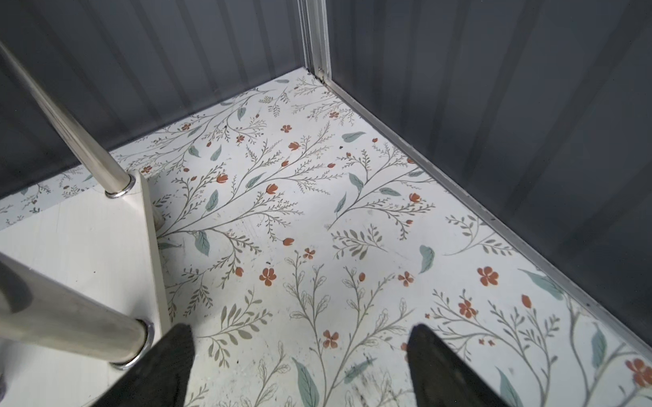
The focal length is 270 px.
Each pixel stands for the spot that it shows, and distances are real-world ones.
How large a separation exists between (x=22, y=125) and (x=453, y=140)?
59.6 cm

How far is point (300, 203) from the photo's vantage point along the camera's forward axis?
0.31 m

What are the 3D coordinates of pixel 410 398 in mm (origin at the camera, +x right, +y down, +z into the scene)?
(59, 129, 208)

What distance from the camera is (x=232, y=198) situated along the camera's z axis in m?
0.33

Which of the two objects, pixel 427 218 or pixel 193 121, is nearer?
pixel 427 218

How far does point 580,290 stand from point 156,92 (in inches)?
22.72

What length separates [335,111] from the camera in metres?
0.40

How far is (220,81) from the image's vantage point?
0.46 m

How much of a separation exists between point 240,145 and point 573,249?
0.38 m

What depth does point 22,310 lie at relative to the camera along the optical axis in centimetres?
10.5

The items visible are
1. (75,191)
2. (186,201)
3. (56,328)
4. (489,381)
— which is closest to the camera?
(56,328)

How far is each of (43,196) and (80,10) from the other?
25.0 cm

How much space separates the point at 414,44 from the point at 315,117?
15.6 cm

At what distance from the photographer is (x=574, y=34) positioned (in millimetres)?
192

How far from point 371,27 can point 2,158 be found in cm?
57.6

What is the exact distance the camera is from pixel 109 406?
0.196 ft

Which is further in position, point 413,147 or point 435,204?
point 413,147

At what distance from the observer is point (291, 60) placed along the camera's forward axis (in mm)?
505

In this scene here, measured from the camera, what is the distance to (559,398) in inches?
8.08

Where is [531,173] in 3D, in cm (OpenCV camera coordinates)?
(18.8, -2.7, 26.8)

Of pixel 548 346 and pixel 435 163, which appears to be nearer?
pixel 548 346

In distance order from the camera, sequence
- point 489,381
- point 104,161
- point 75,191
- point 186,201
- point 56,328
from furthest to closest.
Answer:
1. point 75,191
2. point 186,201
3. point 104,161
4. point 489,381
5. point 56,328

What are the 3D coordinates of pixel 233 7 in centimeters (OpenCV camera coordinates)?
(-14.6, -29.1, 39.4)
